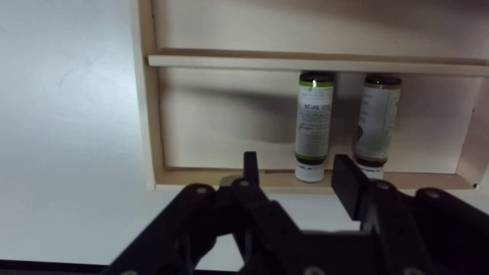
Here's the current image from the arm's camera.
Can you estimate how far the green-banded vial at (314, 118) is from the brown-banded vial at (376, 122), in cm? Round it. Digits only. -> 4
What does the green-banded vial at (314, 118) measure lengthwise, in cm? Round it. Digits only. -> 8
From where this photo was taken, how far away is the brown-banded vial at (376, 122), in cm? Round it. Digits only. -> 20
